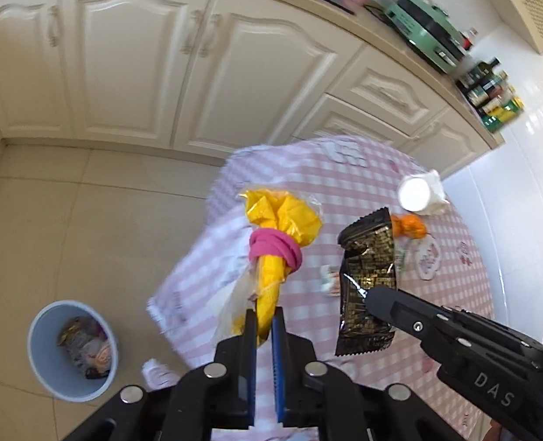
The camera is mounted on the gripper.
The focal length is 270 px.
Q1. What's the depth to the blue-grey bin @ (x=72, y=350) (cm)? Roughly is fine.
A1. 57 centimetres.

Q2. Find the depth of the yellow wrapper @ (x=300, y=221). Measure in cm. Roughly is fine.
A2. 13 centimetres.

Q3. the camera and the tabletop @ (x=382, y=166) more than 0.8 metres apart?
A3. No.

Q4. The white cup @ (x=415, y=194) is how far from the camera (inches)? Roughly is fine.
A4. 14 inches.

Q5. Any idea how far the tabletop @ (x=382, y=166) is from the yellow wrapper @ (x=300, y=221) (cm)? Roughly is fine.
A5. 31 centimetres.

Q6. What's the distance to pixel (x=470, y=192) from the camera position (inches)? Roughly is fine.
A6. 39 inches.

